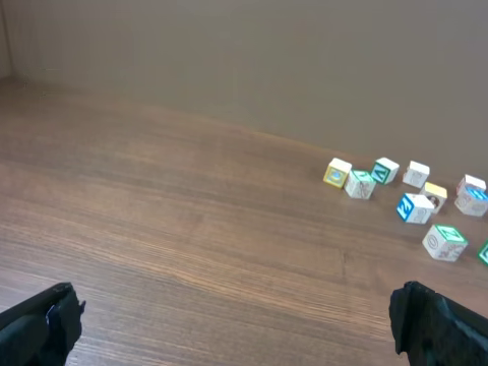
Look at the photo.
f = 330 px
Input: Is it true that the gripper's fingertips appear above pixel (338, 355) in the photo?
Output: yes
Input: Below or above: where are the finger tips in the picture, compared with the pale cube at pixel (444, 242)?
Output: below
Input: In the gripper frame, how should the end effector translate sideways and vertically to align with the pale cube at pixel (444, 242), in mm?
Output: 239 right, 158 down
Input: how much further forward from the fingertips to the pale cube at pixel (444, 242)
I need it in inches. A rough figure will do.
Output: 10
